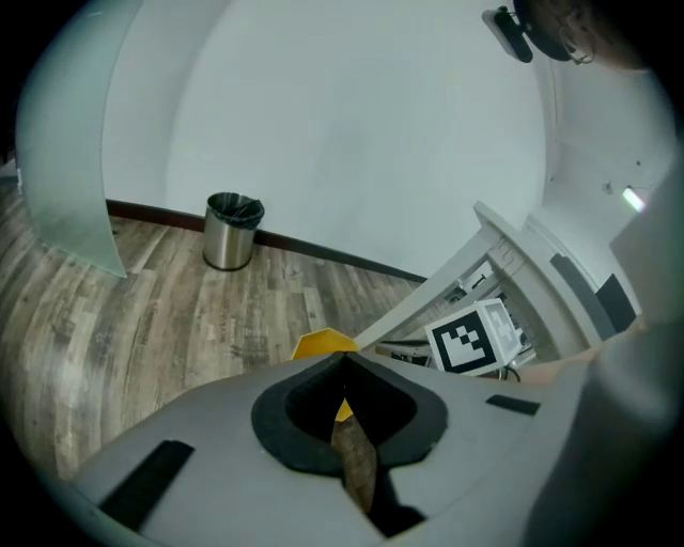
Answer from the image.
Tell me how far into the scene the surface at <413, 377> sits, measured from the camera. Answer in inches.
2.7 in, roughly.
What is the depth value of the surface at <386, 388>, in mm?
Close to 66 mm.
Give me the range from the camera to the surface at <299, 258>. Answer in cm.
Roughly 102.8 cm from the viewpoint.
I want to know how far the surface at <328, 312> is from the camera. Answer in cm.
85.0 cm.
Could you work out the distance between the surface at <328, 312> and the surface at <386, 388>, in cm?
About 80.7 cm, straight-line.
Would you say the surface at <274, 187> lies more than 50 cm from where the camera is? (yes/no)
yes
